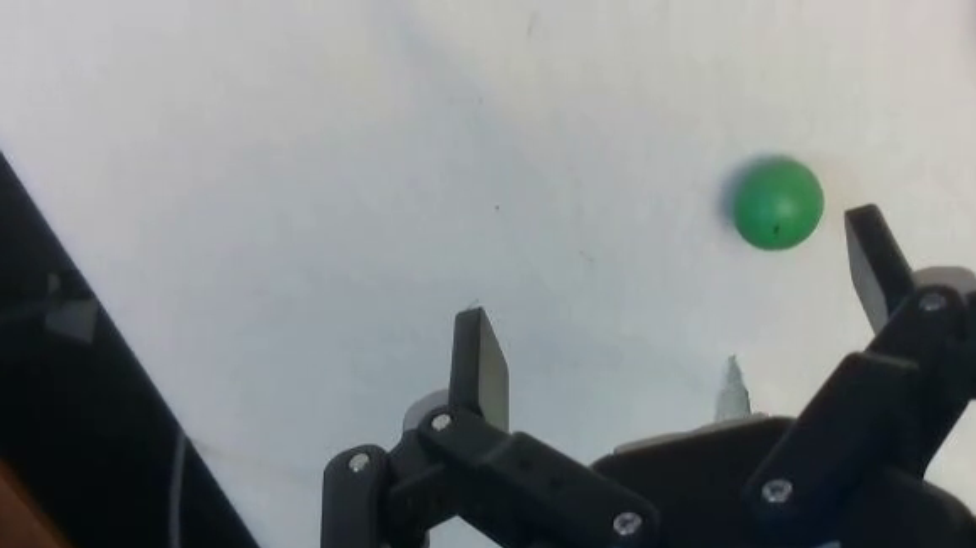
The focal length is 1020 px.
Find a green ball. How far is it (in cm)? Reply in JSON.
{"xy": [781, 194], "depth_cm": 48.4}
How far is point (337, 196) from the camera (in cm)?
55.3
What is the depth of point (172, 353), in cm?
65.0
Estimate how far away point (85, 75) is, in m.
0.52
